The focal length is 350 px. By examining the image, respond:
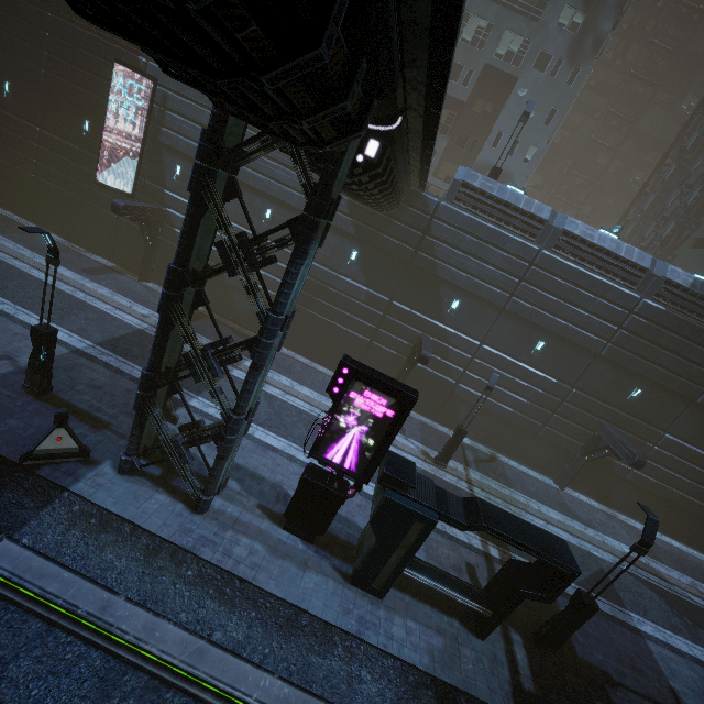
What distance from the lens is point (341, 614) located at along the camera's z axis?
9.67 meters

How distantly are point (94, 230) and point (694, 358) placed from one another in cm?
3693

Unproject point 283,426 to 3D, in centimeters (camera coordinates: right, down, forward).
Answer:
(-311, 335, 1590)

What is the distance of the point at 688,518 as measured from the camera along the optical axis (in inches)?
877

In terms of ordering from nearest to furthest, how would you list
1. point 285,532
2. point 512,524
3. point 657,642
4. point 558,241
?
point 512,524 < point 285,532 < point 657,642 < point 558,241

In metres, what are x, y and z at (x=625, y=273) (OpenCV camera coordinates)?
(14.75, -4.25, 19.00)

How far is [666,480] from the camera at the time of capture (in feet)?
70.7

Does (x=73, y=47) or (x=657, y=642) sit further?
(x=73, y=47)

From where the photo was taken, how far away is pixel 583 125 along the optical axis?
160ft

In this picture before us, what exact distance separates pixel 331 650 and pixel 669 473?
2325 cm

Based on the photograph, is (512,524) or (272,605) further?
(512,524)

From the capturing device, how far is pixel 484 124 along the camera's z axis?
3341cm

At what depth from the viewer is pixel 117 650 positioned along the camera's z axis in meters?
7.81

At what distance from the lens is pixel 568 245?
62.6 ft

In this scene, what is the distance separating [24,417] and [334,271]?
51.4 feet

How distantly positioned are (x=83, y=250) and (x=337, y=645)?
26675mm

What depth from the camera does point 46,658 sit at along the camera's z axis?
24.3 ft

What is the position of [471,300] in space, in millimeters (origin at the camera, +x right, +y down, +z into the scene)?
(6961, -2983, 20531)

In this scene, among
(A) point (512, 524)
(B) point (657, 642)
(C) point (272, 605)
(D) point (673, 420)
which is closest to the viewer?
(C) point (272, 605)

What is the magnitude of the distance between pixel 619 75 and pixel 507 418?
54.8 meters

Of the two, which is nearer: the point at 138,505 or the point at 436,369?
the point at 138,505

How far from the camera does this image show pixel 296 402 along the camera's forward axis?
714 inches

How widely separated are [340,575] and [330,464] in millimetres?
3517
